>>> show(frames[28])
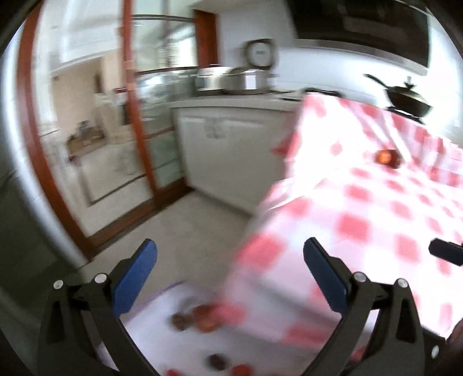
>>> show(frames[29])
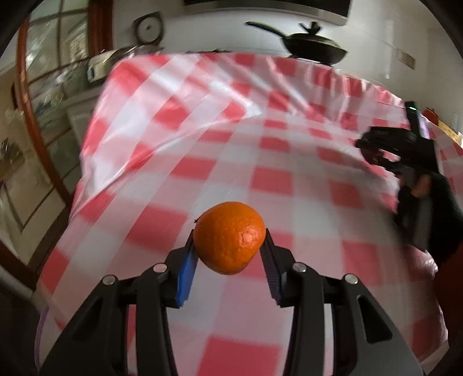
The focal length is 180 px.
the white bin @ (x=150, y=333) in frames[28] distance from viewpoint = 26.0 cm
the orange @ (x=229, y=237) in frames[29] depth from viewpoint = 9.0 cm
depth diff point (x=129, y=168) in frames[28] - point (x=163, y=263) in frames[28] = 109.0 cm
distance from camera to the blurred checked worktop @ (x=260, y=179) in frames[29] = 24.1 cm
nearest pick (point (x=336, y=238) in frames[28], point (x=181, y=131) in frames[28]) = point (x=336, y=238) in frames[28]
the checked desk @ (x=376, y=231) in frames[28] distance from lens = 21.1 cm
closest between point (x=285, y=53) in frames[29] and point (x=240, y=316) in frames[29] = point (x=240, y=316) in frames[29]
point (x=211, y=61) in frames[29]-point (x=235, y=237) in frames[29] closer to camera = point (x=235, y=237) in frames[29]
